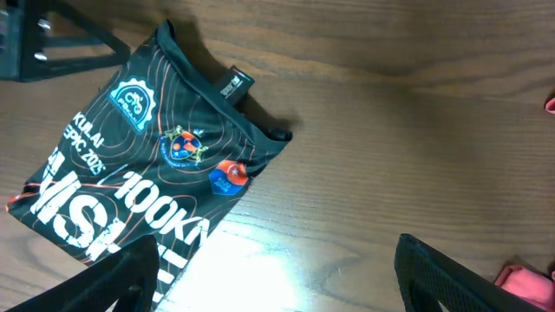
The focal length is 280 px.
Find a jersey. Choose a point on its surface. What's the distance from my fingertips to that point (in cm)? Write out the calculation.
Where the fingertips would meet: at (274, 258), depth ≈ 9.5 cm
Jersey: at (160, 155), depth ≈ 27.1 cm
Forward = object depth − fingertip depth = 27.1 − 9.5 = 17.6 cm
Right of the fingertips ≈ -11.0 cm
Down from the fingertips ≈ -3.4 cm
Distance = √(forward² + right² + down²) = √(17.6² + (-11.0)² + (-3.4)²) = 21.0 cm
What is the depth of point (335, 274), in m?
0.293
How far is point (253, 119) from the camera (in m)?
0.300
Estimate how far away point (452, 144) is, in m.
0.289
